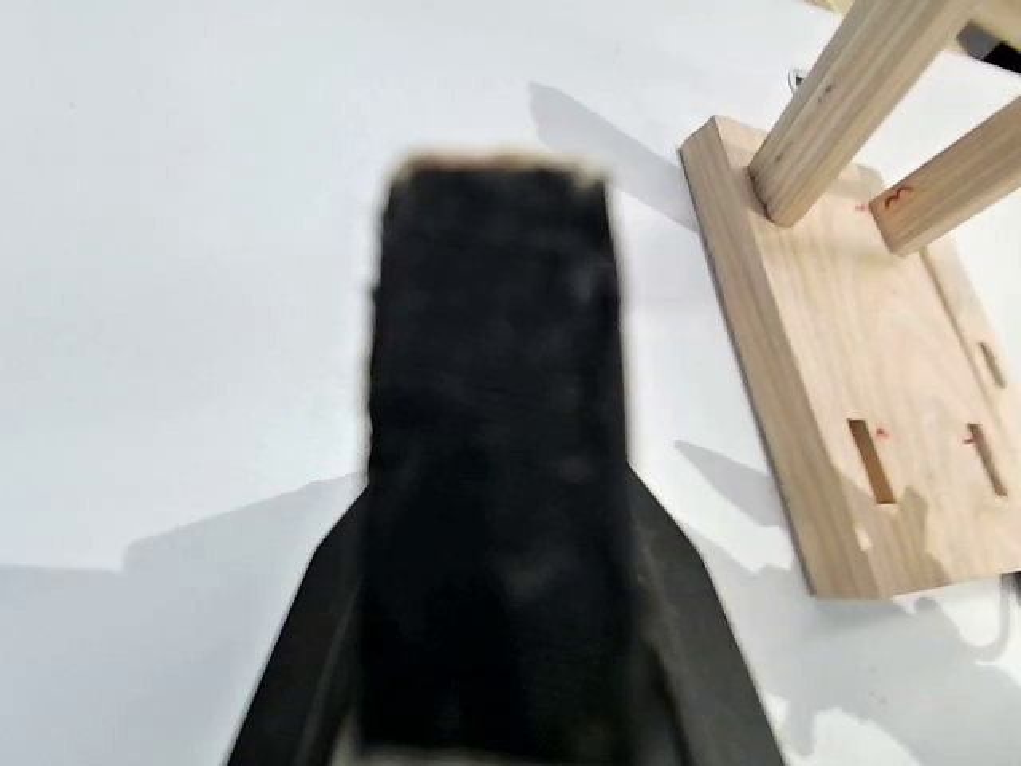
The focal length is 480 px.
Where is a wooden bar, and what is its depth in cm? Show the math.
Location: (977, 171)
Edges: (940, 153), (980, 209)
Apparent span = sqrt((980 - 940)^2 + (209 - 153)^2) = 69 px
Real span ≈ 3.7 cm
Depth = focal length * real span / apparent span = 480 * 3.7 / 69 = 25.7 cm
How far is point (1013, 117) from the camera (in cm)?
22.8
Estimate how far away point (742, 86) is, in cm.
31.1
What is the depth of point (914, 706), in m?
0.197
